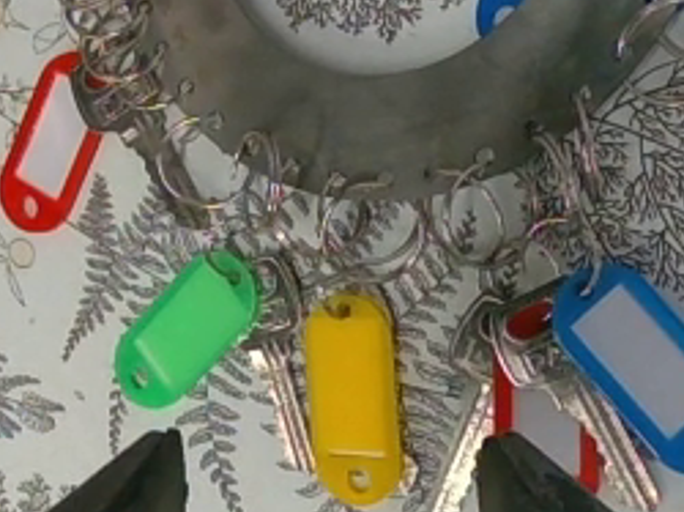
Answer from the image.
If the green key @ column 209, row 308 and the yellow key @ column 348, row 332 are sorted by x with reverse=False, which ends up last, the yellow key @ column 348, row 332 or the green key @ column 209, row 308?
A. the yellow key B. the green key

A. the yellow key

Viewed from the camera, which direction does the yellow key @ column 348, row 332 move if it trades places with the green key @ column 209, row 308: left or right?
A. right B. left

B. left

